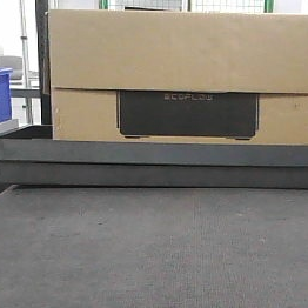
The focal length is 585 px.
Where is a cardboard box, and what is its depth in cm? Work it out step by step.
Pixel: (188, 77)
Endpoints: (185, 142), (187, 11)
Size in the image = sqrt((187 - 185)^2 + (142 - 11)^2) = 131 px
Actual size: about 20.9 cm
Distance = focal length * actual size / size in the image = 585 * 20.9 / 131 = 93.3 cm
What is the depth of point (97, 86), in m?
0.961
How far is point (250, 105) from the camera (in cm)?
97.4
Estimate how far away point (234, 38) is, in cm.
94.7
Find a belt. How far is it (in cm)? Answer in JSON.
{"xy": [211, 267], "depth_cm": 64.2}
